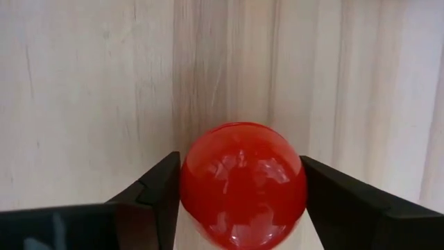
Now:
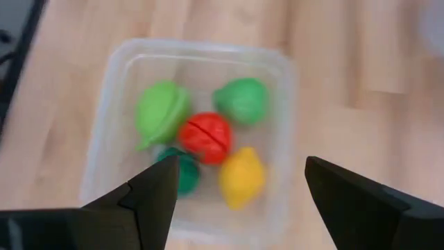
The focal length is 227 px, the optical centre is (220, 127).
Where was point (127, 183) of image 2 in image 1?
on the gripper
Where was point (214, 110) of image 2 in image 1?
out of view
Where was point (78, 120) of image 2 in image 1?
out of view
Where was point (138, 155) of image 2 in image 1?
out of view
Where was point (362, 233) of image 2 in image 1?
on the gripper
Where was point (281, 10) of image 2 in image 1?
out of view
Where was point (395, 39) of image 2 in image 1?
out of view
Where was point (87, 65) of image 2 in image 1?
out of view
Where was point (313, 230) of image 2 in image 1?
[38, 178]
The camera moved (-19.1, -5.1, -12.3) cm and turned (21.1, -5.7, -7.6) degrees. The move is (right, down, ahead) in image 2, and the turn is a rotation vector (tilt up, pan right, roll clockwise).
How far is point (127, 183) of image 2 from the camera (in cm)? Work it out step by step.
Match in image 1: it moves with the camera, so can't triangulate
Depth by eye ≈ 7.4 cm
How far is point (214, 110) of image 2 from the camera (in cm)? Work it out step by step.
Match in image 1: out of view, so can't triangulate
Depth by eye ≈ 26.6 cm
